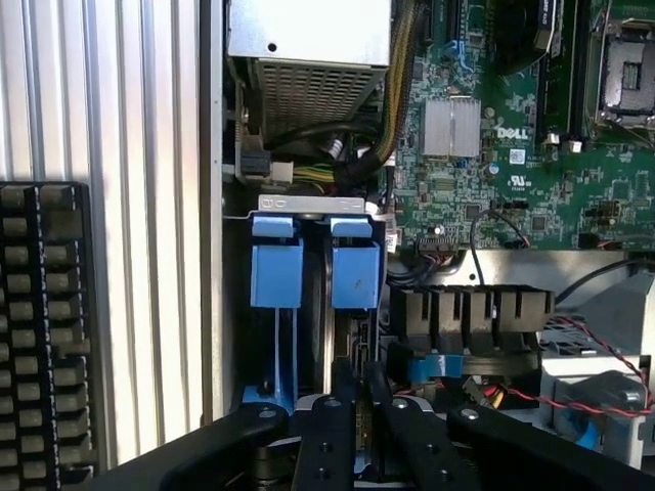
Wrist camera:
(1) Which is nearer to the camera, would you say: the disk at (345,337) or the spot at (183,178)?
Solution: disk at (345,337)
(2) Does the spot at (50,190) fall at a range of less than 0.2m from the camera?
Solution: No
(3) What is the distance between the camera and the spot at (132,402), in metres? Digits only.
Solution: 0.327
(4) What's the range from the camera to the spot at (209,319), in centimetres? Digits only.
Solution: 15.4
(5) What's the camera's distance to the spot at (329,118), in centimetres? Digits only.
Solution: 23.7
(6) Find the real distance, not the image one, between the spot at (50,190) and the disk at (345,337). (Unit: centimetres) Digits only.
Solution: 23.0
